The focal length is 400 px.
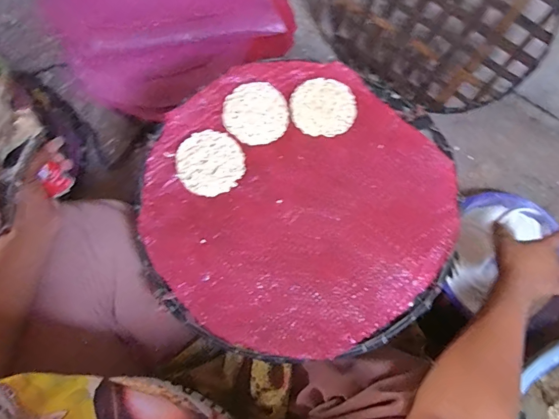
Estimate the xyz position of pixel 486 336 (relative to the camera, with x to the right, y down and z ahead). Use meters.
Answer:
(0.222, 0.137, 0.426)

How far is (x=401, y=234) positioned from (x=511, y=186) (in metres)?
0.350

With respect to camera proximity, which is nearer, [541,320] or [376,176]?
[376,176]

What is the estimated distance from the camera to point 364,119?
0.489 metres

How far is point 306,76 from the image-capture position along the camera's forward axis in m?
0.512

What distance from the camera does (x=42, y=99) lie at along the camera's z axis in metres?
0.678

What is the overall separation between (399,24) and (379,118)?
0.890 feet

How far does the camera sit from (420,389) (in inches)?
16.32

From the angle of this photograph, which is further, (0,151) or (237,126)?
(237,126)

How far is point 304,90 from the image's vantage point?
19.73 inches

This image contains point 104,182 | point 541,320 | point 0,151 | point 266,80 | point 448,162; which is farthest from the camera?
point 104,182

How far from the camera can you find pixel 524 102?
71.1 cm

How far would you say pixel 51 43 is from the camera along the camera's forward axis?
0.773m

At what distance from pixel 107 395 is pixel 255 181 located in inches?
10.15

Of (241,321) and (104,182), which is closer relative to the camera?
(241,321)

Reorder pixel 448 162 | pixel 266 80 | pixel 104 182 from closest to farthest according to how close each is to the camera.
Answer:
pixel 448 162 → pixel 266 80 → pixel 104 182

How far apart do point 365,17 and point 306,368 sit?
56.8 centimetres

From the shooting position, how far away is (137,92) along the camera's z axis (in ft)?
2.454

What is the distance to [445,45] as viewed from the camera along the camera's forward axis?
2.064 ft

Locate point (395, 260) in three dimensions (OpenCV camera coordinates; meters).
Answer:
(0.127, 0.056, 0.440)

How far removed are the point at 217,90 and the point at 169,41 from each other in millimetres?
332

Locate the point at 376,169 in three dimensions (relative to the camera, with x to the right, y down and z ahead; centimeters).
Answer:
(11.5, -4.7, 47.3)

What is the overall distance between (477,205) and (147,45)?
0.655 meters
